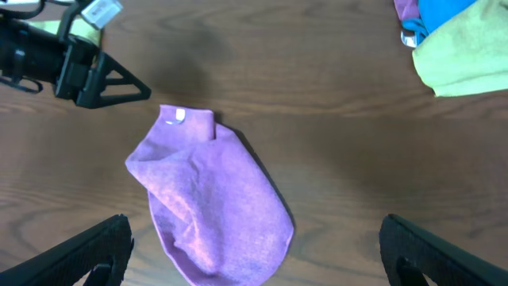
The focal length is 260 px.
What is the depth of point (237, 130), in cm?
43.7
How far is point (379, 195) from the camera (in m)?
0.364
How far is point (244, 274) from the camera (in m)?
0.324
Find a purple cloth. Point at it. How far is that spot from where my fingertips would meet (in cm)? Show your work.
Where the fingertips would meet: pixel (251, 236), depth ~ 9.5 cm
Purple cloth: pixel (221, 218), depth ~ 35.3 cm
Forward = object depth - fingertip depth = 35.3 - 9.5 = 25.8 cm
Right of the fingertips ~ -4.2 cm
Down from the fingertips ~ 7.1 cm
Straight-line distance = sqrt(forward**2 + right**2 + down**2) = sqrt(25.8**2 + (-4.2)**2 + 7.1**2) = 27.1 cm
